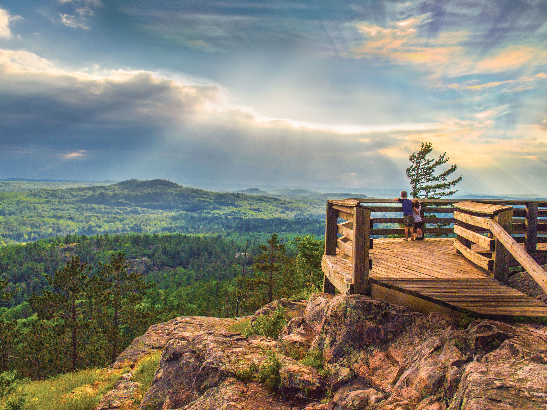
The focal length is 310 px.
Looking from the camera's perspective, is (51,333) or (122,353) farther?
(51,333)

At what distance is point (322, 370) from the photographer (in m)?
6.03

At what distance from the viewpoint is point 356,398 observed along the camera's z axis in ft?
15.8

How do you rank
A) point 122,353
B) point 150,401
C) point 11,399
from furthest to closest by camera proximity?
point 122,353 > point 11,399 > point 150,401

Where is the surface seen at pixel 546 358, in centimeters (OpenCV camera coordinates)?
(332, 187, 356)

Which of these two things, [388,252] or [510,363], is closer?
[510,363]

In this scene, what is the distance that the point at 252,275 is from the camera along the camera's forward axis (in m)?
44.6

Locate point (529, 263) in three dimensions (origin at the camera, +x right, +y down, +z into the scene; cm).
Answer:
(475, 108, 544)

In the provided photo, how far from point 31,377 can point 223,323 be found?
30666 mm

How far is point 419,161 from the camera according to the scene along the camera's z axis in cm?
3788

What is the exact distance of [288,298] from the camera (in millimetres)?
23666

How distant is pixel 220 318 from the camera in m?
16.5

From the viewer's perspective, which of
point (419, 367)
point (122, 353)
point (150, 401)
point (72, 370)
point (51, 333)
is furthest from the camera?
point (51, 333)

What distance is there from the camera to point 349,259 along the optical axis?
352 inches

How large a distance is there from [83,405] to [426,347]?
9.74m

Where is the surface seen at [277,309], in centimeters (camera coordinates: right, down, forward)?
(18, 390, 1133)

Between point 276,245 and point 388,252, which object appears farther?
point 276,245

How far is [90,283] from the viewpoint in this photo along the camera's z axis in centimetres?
2890

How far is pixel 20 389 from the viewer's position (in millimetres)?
12648

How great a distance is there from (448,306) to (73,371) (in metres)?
24.6

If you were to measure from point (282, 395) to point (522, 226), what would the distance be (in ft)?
28.0

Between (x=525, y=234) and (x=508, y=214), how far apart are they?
3371 mm

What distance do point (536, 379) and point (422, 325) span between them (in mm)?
2389
